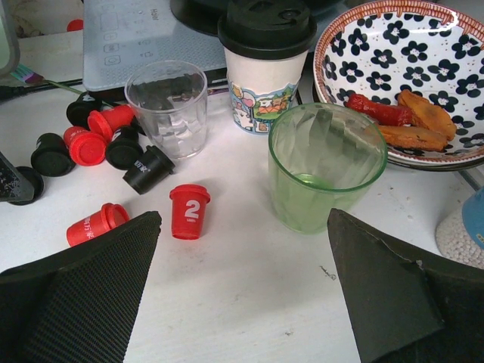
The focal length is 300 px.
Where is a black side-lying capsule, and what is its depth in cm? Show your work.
Location: (147, 171)
Opposite edges: (131, 187), (165, 154)
Size in pixels = sqrt((165 - 131)**2 + (187 - 154)**2) = 47 px
Actual size ~ 4.3 cm
Distance from the camera = focal length * actual size / size in pixels = 300 * 4.3 / 47 = 27.4 cm
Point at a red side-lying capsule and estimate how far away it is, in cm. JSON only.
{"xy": [97, 224], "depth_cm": 23.9}
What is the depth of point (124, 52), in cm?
34.4
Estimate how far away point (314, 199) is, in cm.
20.2
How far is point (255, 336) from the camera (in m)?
0.222
